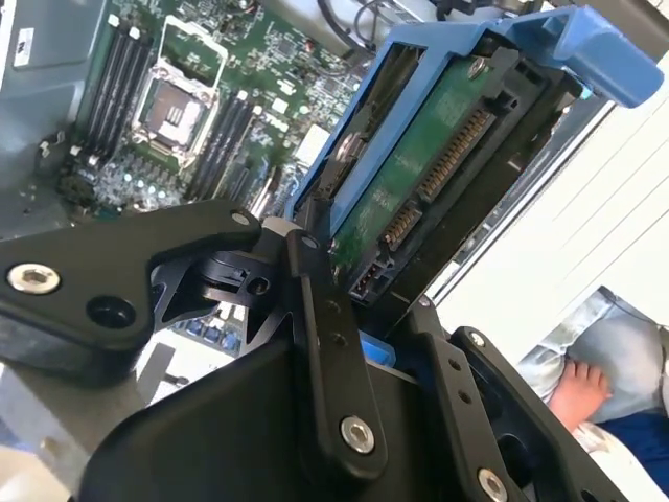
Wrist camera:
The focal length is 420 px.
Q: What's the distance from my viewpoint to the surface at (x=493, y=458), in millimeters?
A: Approx. 76 mm.
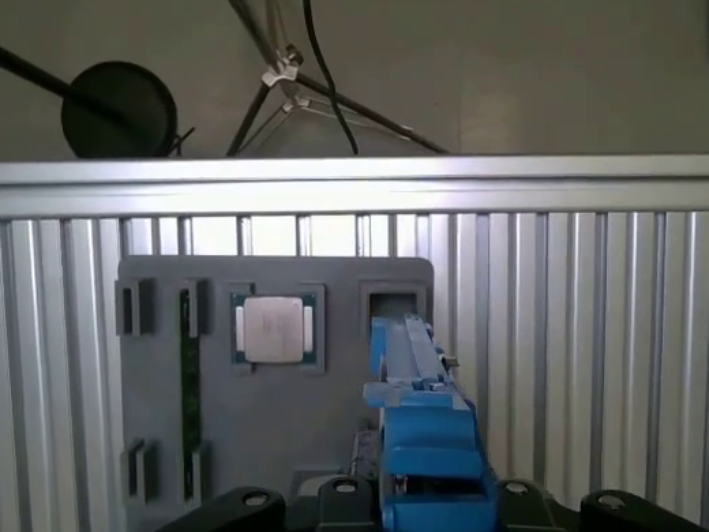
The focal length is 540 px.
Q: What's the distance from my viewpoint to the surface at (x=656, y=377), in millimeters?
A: Approx. 366 mm.
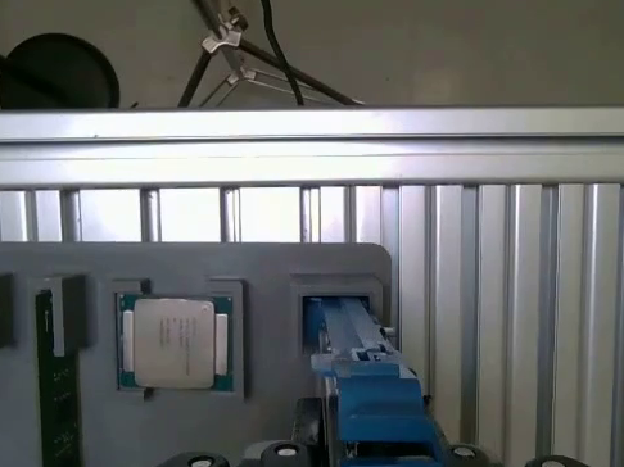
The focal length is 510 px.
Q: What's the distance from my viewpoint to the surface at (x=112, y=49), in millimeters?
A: Approx. 1048 mm.
